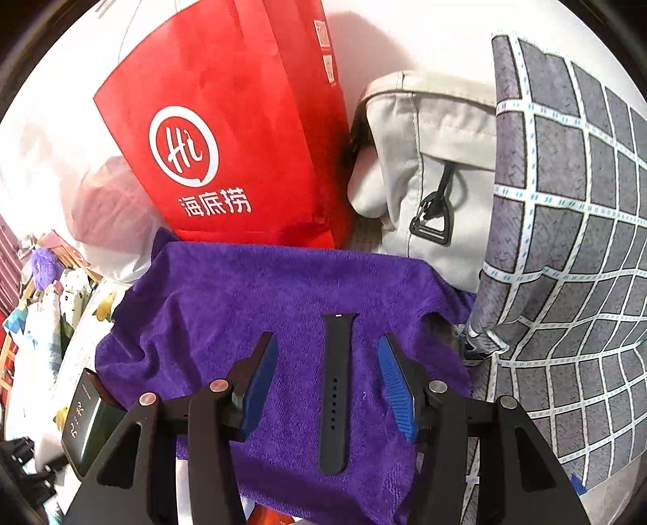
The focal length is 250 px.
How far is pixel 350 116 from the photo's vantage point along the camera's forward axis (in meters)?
0.22

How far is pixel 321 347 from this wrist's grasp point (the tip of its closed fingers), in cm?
7.6

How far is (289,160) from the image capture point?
0.548 feet

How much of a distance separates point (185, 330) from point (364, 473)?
0.22m

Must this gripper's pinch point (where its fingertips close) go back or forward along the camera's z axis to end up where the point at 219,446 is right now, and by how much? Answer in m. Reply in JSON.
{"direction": "back", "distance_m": 0.080}

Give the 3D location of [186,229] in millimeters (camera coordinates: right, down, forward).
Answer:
(-176, -57, 269)

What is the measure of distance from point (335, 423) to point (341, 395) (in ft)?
0.07

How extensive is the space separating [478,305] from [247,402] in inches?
5.24

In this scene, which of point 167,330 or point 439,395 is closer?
point 439,395

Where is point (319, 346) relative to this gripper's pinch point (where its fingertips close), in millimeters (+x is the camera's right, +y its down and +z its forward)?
(-9, 23, 73)

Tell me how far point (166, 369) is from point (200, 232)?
161 millimetres

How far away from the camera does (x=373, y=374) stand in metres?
0.18

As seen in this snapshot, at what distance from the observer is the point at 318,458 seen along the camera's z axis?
144 mm

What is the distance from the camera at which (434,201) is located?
0.17 m

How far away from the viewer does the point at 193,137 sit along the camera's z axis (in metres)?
0.16

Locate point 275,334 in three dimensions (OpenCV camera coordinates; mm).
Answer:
(-48, 53, 217)

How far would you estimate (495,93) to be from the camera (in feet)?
0.31

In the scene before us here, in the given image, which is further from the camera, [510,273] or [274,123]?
[274,123]

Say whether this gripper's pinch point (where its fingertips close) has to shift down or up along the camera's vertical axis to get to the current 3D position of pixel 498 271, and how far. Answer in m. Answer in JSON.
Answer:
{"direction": "up", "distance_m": 0.038}

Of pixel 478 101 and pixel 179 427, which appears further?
pixel 478 101

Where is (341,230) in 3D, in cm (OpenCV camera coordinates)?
(1.2, -4.3, 24.2)

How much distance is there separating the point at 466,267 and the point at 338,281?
11.3 centimetres

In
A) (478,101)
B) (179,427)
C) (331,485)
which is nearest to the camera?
(179,427)

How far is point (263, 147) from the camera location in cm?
16.0

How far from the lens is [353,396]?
0.17 meters

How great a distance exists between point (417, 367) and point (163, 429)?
9.3cm

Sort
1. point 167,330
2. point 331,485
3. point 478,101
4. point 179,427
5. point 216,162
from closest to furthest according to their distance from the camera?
point 179,427 < point 478,101 < point 331,485 < point 216,162 < point 167,330
